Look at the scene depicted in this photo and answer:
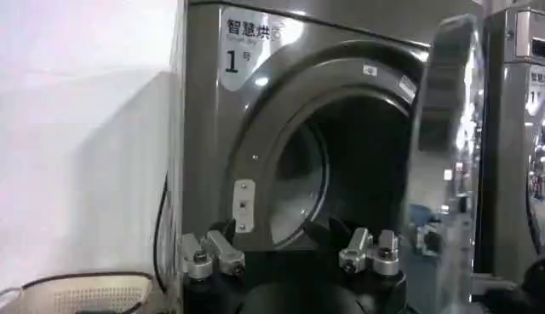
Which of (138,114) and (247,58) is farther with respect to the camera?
(138,114)

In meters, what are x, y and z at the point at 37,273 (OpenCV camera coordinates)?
(-0.867, 0.430, 1.037)

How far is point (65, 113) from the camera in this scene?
41.49 inches

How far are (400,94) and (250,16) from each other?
0.329 m

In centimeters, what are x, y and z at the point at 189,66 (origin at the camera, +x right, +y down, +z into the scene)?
(-12.1, -13.4, 41.8)

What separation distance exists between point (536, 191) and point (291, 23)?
30.52 inches

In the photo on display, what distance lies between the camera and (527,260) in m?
0.726

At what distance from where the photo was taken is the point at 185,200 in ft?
1.403

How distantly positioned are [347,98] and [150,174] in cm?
93.4

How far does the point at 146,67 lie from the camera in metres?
1.149

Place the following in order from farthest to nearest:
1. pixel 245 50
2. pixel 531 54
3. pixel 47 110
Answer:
pixel 47 110 → pixel 531 54 → pixel 245 50

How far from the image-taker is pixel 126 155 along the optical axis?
3.720 ft

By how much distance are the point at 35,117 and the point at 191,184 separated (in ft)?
3.175

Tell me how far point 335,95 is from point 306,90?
0.061 m

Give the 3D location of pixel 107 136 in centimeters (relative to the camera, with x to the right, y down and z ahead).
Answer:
(-64.7, -8.4, 110.9)

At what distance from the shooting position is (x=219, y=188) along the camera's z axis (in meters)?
0.431

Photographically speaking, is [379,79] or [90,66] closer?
[379,79]

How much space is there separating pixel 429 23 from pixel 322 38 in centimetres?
25.3

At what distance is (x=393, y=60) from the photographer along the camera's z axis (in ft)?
1.735

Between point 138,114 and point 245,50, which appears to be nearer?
point 245,50

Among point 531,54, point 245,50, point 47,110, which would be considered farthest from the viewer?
point 47,110

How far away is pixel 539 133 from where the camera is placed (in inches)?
27.85

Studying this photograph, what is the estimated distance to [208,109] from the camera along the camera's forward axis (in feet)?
1.372
